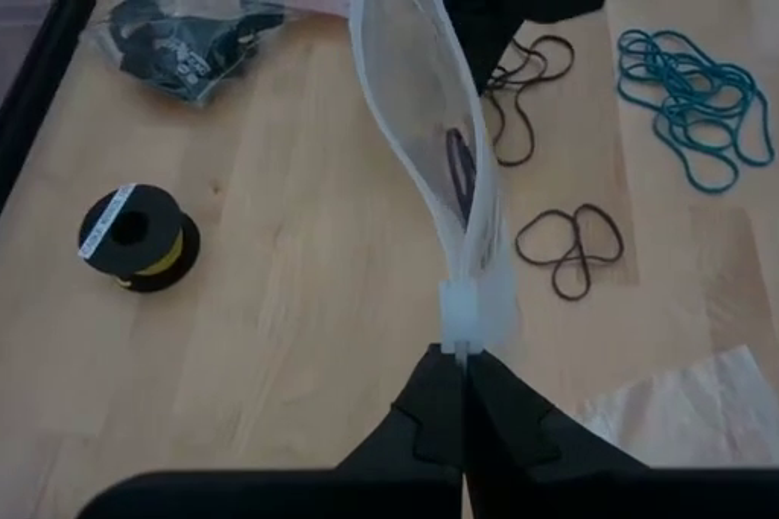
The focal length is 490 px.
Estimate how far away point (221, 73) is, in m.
0.393
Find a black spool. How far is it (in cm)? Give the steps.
Location: (146, 250)
Edges: (100, 199), (179, 279)
Size in pixels = sqrt((179 - 100)^2 + (279 - 199)^2) = 112 px
Actual size: about 7.4 cm
Distance from the camera = focal length * actual size / size in pixels = 490 * 7.4 / 112 = 32.4 cm
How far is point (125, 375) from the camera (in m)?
0.319
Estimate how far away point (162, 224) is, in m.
0.324
